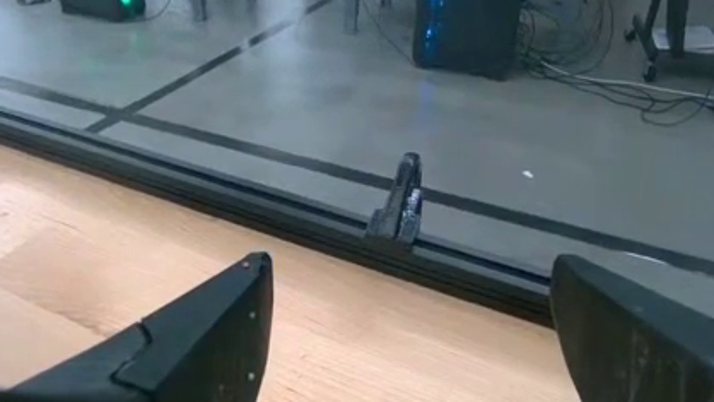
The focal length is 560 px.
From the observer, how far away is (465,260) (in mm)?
294

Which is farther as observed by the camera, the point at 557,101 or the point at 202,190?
the point at 557,101

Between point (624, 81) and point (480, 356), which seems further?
point (624, 81)

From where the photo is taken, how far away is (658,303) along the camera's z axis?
0.081 metres

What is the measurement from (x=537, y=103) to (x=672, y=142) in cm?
53.5

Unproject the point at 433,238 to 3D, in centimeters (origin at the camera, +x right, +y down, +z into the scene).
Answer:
(4.2, 2.1, 30.5)

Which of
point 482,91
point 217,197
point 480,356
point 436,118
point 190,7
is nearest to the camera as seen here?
point 480,356

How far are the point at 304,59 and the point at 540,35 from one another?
1250 millimetres

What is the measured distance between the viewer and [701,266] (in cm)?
154.2

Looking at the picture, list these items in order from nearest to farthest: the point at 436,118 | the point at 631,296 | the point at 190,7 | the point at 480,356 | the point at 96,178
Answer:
1. the point at 631,296
2. the point at 480,356
3. the point at 96,178
4. the point at 436,118
5. the point at 190,7

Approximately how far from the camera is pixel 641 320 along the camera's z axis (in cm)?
7.5

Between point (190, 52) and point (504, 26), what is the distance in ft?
4.865

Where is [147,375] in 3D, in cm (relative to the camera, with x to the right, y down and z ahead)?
(-2.5, 2.1, 6.5)

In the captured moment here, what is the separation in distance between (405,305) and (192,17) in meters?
3.178

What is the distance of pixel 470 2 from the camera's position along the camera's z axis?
2.374 metres

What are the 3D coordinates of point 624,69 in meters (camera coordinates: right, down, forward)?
(1.242, -0.611, 2.564)

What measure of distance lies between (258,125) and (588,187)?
1205 millimetres

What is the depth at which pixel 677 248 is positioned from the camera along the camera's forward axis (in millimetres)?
1596

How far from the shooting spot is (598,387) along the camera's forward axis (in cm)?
8.6

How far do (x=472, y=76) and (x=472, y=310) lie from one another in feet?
7.891

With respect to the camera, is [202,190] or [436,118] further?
[436,118]

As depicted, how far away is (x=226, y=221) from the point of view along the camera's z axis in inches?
13.17

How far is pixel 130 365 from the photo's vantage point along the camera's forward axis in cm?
6.7
